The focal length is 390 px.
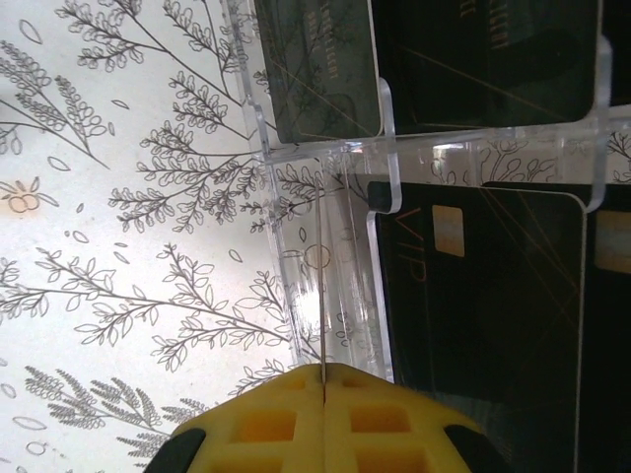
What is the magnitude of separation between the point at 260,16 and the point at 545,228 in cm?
9.6

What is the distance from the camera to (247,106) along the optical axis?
119 millimetres

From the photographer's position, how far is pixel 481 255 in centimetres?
8.0

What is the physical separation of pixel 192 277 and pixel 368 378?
7.5 cm

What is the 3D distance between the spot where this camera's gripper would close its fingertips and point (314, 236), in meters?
0.052

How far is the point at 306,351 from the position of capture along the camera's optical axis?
5.61 inches

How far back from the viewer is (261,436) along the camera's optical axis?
72 millimetres

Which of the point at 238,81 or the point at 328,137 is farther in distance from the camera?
the point at 238,81

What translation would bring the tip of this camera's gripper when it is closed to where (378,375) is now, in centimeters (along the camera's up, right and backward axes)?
(-1.8, 2.2, -5.4)

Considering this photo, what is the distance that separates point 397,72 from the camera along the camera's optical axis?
86mm

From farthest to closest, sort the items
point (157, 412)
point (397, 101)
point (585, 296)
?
point (157, 412), point (397, 101), point (585, 296)

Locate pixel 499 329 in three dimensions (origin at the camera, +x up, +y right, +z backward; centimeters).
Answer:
(-2.0, 3.8, -8.1)

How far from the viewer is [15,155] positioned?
0.116 metres

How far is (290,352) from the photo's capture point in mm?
142

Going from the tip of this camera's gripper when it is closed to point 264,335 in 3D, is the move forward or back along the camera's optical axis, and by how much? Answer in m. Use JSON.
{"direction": "forward", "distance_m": 0.046}

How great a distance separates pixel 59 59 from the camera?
11.0 centimetres

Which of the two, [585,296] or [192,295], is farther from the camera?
[192,295]

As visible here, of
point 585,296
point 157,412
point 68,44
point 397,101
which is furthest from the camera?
point 157,412

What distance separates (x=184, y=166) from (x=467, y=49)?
8.8 cm

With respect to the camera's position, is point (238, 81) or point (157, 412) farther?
point (157, 412)

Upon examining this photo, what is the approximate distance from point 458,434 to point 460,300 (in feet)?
0.114

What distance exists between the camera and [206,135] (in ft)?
0.393

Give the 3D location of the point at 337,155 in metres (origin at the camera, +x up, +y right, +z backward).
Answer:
(0.026, 0.006, -0.123)

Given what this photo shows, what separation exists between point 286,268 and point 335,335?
3.2 centimetres

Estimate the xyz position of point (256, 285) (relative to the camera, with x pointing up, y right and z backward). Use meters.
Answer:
(-0.017, -0.021, -0.134)

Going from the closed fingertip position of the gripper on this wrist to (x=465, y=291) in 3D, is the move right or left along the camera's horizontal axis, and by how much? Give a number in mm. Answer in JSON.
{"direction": "right", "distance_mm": 32}
